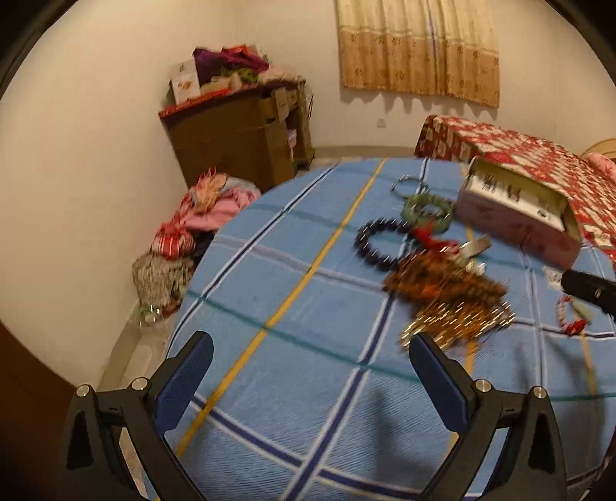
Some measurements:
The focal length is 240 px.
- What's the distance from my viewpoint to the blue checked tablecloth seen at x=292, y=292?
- 20.4 centimetres
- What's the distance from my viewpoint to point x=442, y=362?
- 7.7 centimetres
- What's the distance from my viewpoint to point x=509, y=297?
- 16.6 centimetres
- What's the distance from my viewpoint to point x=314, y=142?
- 205.1 centimetres
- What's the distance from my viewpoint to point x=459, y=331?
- 14.9 centimetres
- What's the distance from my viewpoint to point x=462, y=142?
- 67.3 centimetres
